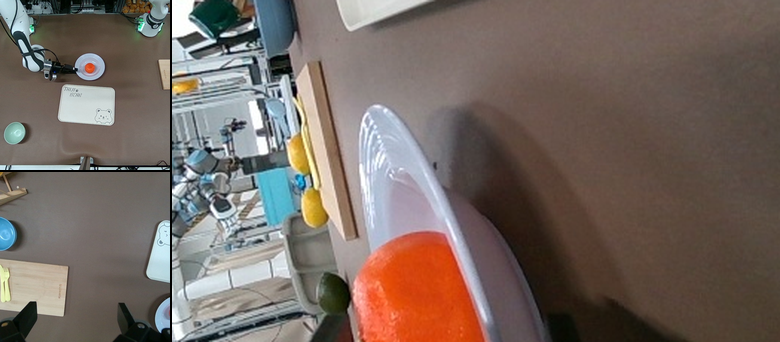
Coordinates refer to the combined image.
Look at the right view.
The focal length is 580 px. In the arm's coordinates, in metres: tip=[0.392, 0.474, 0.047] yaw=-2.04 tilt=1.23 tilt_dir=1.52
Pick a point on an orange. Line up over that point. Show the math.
Orange: at (424, 325)
Going straight down, the gripper lands at: (511, 317)
Gap right in the image ≈ -0.033 m
Gap up in the image ≈ -0.030 m
Image right, in the arm's axes = (cos(yaw), sin(yaw)) = (cos(-2.04), sin(-2.04)) = (-0.452, -0.892)
Image up, in the arm's axes = (-sin(yaw), cos(yaw)) = (0.892, -0.452)
Move = gap right × image right + gap up × image up = -0.033 × (-0.452, -0.892) + (-0.030) × (0.892, -0.452) = (-0.012, 0.043) m
Target = tip + move = (0.392, 0.474) + (-0.012, 0.043) = (0.380, 0.517) m
Length of the move = √((-0.012)² + 0.043²) = 0.045 m
Lined up before the move (within 0.02 m)? 0.045 ≥ 0.02, so no
